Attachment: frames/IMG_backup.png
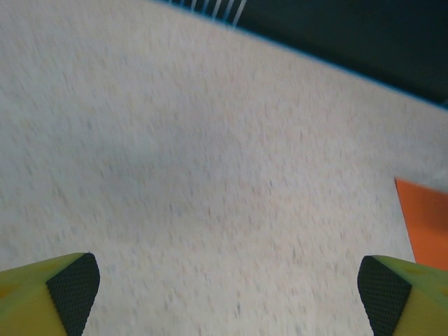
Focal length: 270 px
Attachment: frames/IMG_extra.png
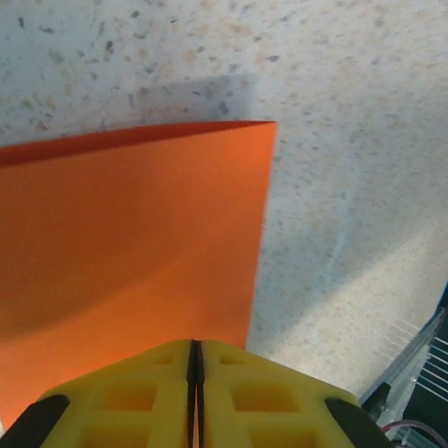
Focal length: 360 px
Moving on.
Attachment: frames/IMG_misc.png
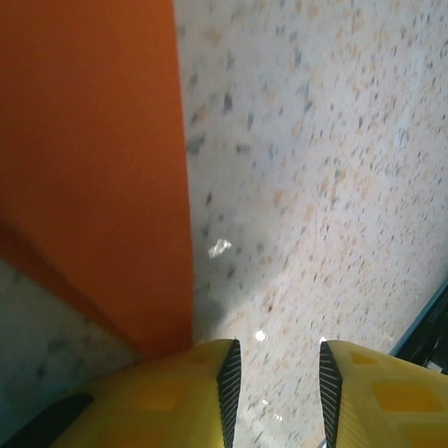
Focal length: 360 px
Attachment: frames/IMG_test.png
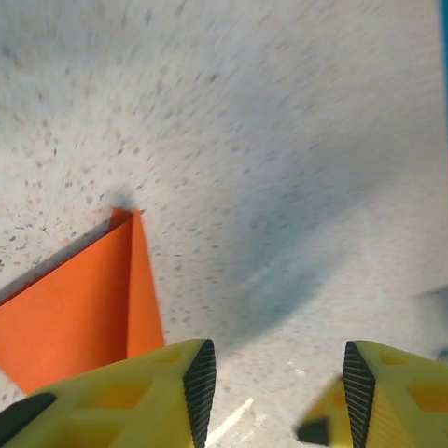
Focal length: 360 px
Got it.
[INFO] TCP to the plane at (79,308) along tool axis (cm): 6.4
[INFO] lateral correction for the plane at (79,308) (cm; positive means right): -9.5
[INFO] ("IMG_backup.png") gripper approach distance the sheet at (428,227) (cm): 24.7
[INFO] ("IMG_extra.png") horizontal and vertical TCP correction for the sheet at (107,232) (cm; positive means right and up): -2.3, 2.8
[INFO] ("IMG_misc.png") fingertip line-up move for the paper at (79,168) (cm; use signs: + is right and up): -2.8, 5.7
